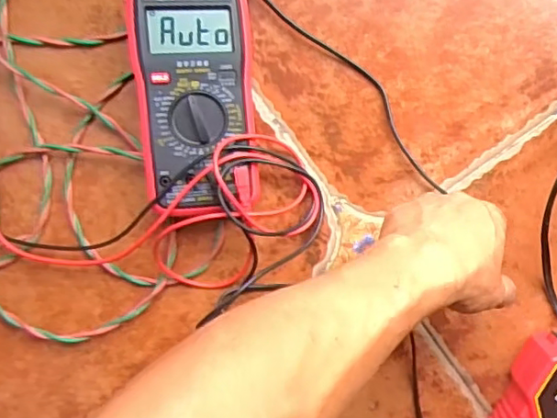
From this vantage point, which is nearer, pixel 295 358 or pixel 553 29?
pixel 295 358

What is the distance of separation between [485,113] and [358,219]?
142mm

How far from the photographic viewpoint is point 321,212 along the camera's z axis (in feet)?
1.65

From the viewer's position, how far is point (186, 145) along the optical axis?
475mm

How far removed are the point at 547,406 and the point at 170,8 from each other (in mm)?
421

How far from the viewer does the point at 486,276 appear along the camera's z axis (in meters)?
0.34

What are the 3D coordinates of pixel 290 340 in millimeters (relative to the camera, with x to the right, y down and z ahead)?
(6, 55, 252)

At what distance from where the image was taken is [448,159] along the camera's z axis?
483 millimetres

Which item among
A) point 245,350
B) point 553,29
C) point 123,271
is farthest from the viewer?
point 123,271

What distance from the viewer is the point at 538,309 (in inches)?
18.81

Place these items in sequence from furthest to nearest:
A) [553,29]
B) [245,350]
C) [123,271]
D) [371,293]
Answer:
[123,271]
[553,29]
[371,293]
[245,350]

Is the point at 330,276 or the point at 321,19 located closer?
the point at 330,276

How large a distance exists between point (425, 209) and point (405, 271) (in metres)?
0.08

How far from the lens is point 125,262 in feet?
1.74

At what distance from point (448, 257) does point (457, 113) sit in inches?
7.77

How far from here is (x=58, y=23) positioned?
0.52 meters

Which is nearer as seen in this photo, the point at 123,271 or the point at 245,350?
the point at 245,350

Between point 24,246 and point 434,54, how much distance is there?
379 millimetres

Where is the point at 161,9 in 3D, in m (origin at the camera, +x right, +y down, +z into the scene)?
(-0.087, -0.153, 0.469)

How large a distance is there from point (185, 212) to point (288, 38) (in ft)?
0.55

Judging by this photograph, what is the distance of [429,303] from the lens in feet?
0.99

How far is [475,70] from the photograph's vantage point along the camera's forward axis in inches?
18.65

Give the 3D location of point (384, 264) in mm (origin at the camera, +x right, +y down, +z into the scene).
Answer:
(56, 29, 306)
